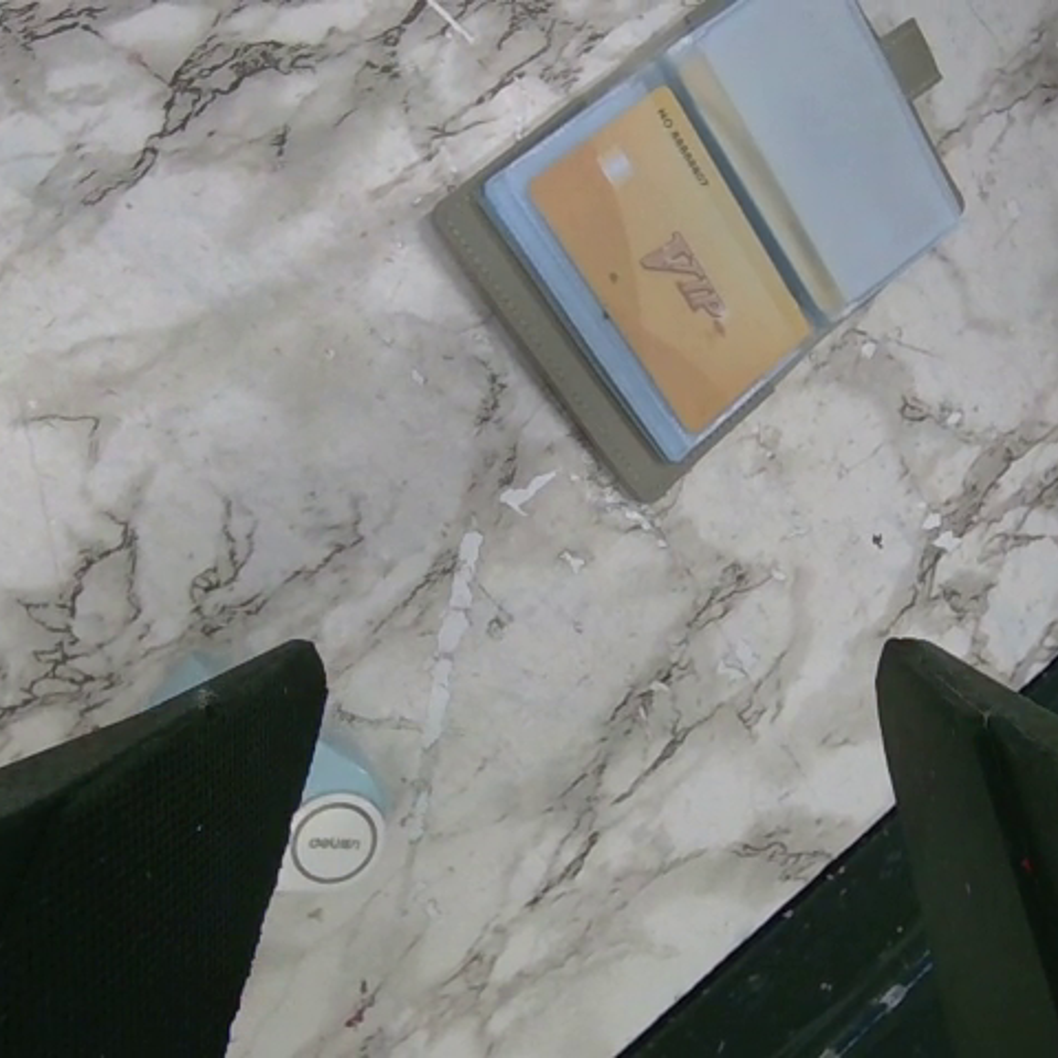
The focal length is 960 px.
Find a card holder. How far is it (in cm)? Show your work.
Position in the image: (724, 197)
Opposite edges: (624, 67), (825, 329)
Apparent span = √((825 − 624)² + (329 − 67)²) = 330 px
Actual span ≈ 9.7 cm
Depth = focal length × actual span / apparent span = 960 × 9.7 / 330 = 28.2 cm
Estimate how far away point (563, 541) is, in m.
0.285
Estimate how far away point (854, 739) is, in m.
0.342
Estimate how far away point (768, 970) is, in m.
0.337
